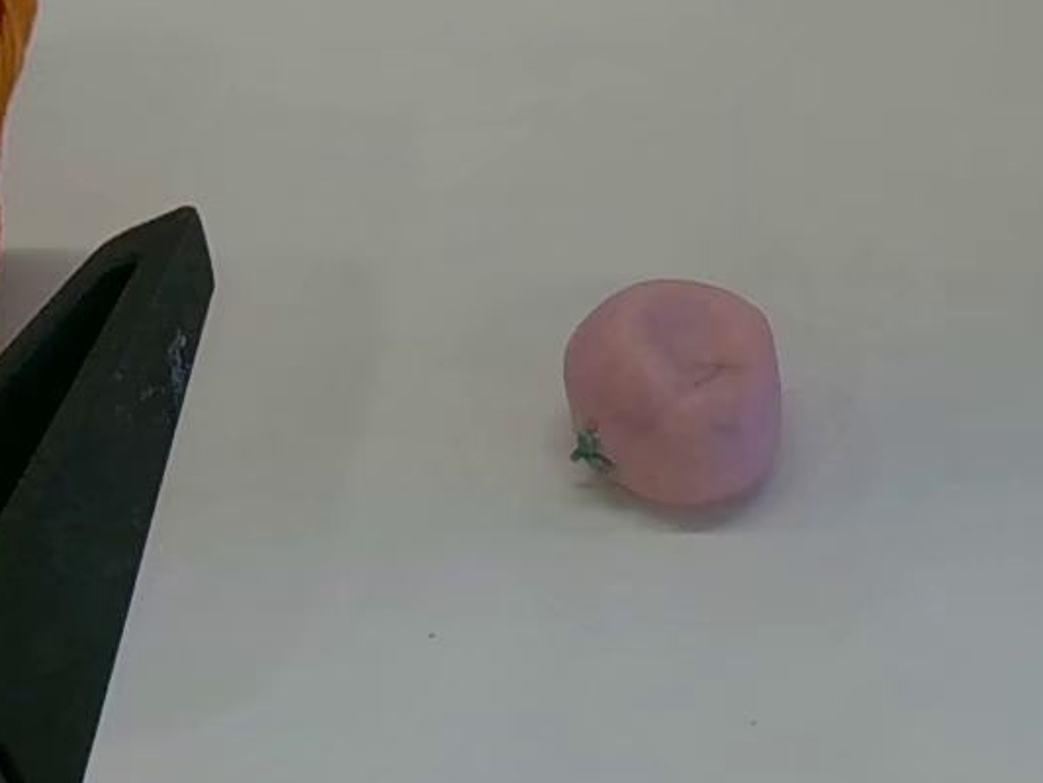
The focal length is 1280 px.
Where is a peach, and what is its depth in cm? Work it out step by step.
Position in the image: (670, 363)
Edge pixels: (661, 280), (685, 507)
Apparent span = sqrt((685 - 661)**2 + (507 - 280)**2) = 228 px
Real span ~ 7.0 cm
Depth = focal length * real span / apparent span = 1280 * 7.0 / 228 = 39.3 cm
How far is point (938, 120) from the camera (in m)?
0.546
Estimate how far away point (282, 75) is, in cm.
58.4
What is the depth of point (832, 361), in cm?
43.9
